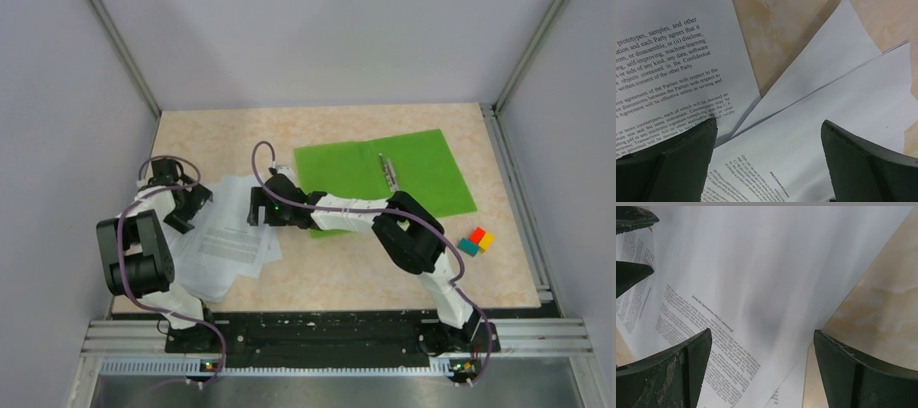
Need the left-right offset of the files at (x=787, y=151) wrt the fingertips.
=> 2.2 centimeters right, more or less.
